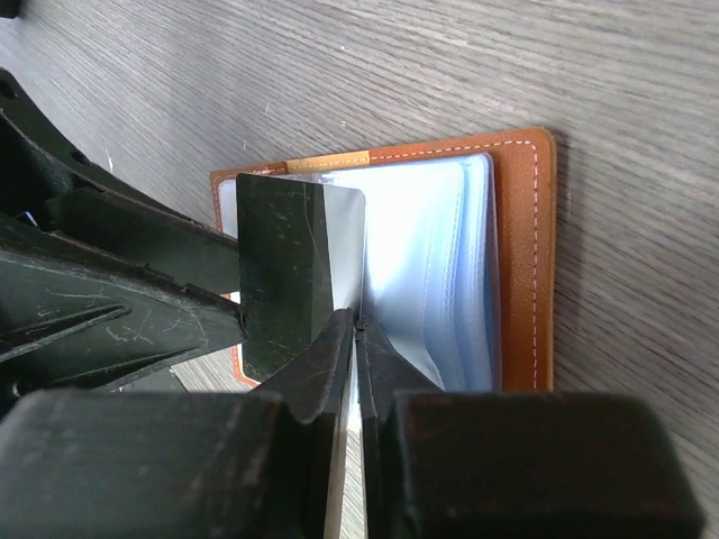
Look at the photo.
The camera sees the point at (346, 256) at a depth of 14.4 centimeters.
In the real scene, the point at (316, 108) and the point at (346, 256) are separated by 5.5 centimeters, point to point.
Relative to the camera, the point at (316, 108) sits at a depth of 15.4 centimeters.
The camera is separated from the point at (511, 201) by 10.8 centimeters.
